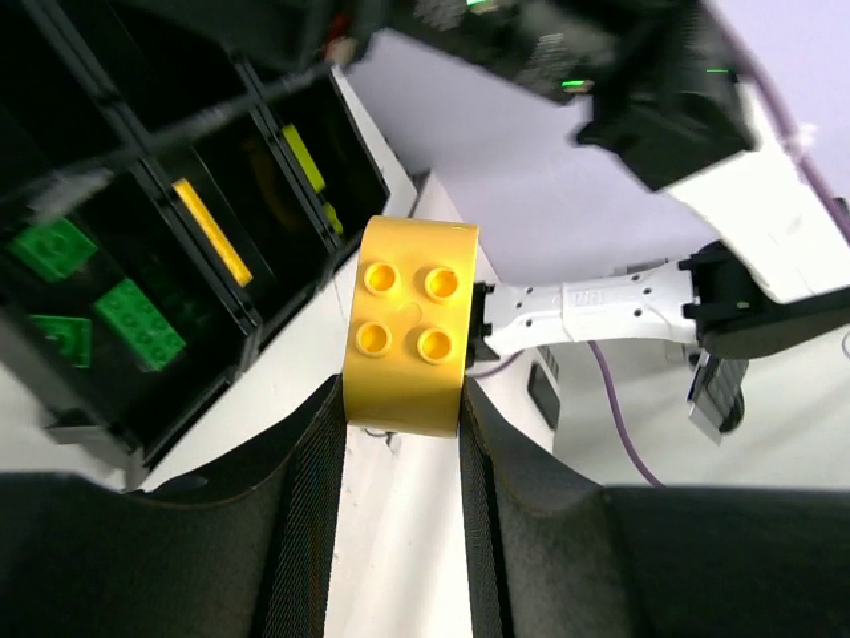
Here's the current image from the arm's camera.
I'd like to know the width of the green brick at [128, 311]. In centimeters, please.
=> 3.1 centimeters
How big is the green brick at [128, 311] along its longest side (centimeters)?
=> 6.4 centimeters
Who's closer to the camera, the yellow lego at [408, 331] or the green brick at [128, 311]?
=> The yellow lego
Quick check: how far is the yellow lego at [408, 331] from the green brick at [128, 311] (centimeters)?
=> 31.3 centimeters
